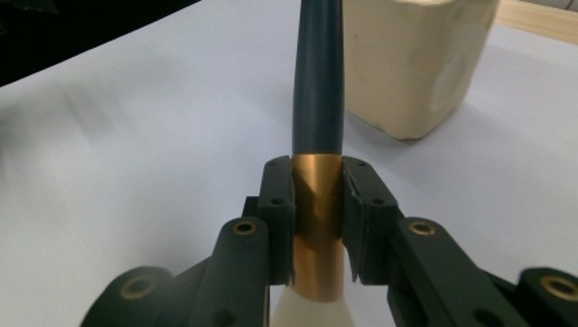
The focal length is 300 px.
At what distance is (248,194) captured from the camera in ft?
0.740

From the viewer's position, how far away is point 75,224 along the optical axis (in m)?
0.237

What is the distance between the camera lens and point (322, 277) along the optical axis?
3.24 inches

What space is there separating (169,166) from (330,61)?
0.218 m

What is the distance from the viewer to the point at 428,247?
61 millimetres

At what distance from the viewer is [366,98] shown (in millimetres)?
225

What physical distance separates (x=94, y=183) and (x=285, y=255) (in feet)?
0.845

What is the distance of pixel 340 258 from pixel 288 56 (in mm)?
294

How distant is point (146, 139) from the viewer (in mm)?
288

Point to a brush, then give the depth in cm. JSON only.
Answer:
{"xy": [318, 205], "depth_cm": 8.1}

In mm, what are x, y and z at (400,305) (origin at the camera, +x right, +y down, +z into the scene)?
(24, 31, 64)

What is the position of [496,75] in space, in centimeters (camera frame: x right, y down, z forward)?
(18.4, -7.7, 26.0)

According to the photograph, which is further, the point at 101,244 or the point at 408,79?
the point at 101,244

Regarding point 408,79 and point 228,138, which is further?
point 228,138

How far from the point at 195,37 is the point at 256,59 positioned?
0.402ft

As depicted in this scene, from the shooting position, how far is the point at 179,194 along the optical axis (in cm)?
23.7

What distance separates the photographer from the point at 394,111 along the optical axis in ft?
0.681

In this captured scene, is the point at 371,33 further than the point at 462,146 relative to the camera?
No
